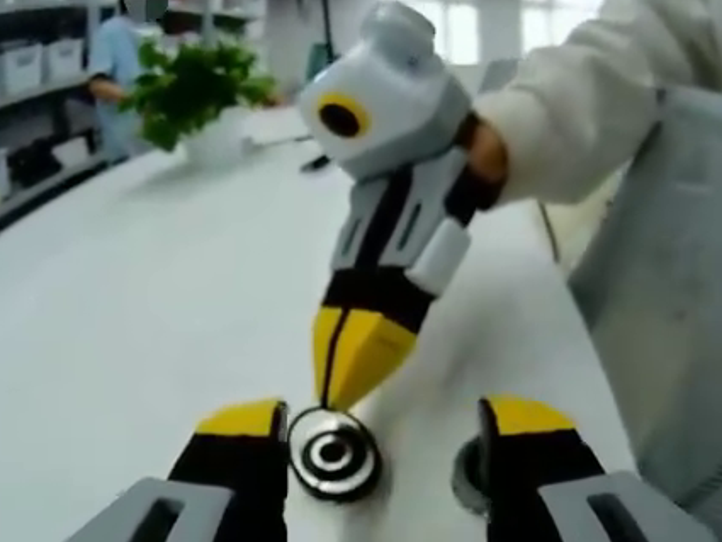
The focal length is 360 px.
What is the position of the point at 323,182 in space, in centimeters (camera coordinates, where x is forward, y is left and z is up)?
(55.4, 5.9, 13.8)

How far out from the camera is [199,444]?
0.083 m

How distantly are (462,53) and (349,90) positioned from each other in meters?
4.943

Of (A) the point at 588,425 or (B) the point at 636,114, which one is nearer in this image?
(A) the point at 588,425

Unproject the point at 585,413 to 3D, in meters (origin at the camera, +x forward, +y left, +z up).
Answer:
(0.169, -0.127, -0.087)

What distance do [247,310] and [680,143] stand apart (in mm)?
369

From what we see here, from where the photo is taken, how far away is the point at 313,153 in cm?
73.8

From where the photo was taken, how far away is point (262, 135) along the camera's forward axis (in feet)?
3.424

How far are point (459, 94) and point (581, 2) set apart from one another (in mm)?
5505

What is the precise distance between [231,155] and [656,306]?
80.7cm

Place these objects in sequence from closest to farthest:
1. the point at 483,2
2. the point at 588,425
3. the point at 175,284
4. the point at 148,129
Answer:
the point at 588,425, the point at 175,284, the point at 148,129, the point at 483,2

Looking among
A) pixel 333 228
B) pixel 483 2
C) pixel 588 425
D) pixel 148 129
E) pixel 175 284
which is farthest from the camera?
pixel 483 2

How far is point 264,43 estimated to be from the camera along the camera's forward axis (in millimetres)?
3859

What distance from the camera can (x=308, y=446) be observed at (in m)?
0.159

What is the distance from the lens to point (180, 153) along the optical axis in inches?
38.43

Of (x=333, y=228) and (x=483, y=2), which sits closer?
(x=333, y=228)

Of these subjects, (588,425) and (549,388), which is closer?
(588,425)

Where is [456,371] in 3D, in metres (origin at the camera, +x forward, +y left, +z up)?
(0.216, -0.059, -0.064)

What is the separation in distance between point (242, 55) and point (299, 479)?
78.4 centimetres

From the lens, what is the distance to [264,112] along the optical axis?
5.333 ft

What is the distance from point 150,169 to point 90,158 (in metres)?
1.571

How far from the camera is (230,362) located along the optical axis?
0.238m

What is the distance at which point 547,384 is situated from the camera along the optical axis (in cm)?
19.3
